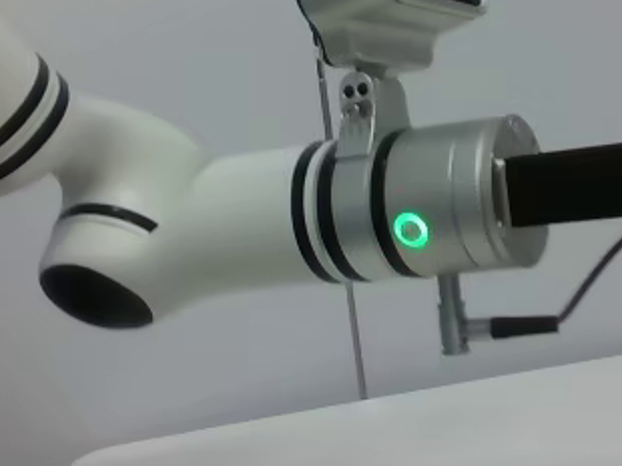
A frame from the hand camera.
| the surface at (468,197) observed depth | 461mm |
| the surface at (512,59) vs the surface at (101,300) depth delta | 283mm |
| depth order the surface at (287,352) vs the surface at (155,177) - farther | the surface at (287,352) |
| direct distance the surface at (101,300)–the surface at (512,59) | 392mm |
